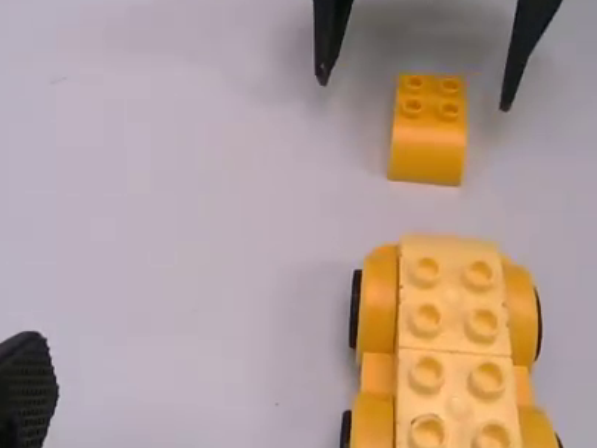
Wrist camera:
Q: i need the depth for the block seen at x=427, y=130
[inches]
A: About 9.6 in from the camera.
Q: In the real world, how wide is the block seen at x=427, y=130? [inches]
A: Something like 1.2 in.
